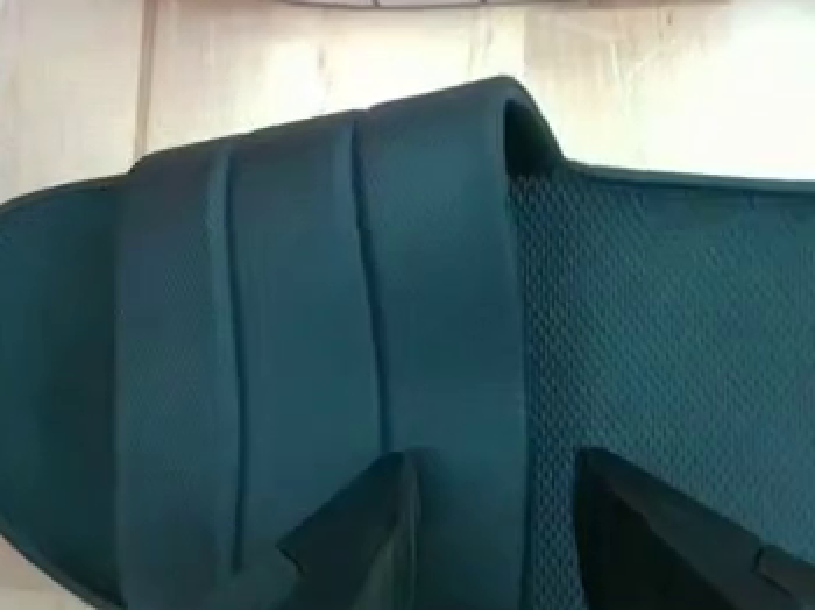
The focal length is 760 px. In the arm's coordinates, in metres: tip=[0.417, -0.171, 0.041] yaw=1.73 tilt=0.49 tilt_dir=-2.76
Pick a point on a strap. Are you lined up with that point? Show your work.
Strap: pixel (480, 396)
Where the gripper would land: (499, 488)
Error right in the image ≈ -0.002 m
Error up in the image ≈ 0.012 m
Image right, in the arm's axes = (cos(yaw), sin(yaw)) = (cos(1.73), sin(1.73)) = (-0.159, 0.987)
Image up, in the arm's axes = (-sin(yaw), cos(yaw)) = (-0.987, -0.159)
Move = error right × image right + error up × image up = -0.002 × (-0.159, 0.987) + 0.012 × (-0.987, -0.159) = (-0.012, -0.004) m
Goal = tip + move = (0.417, -0.171) + (-0.012, -0.004) = (0.405, -0.175) m
Distance to move = √((-0.012)² + (-0.004)²) = 0.013 m
Lined up (within 0.02 m)? 0.013 < 0.02, so yes
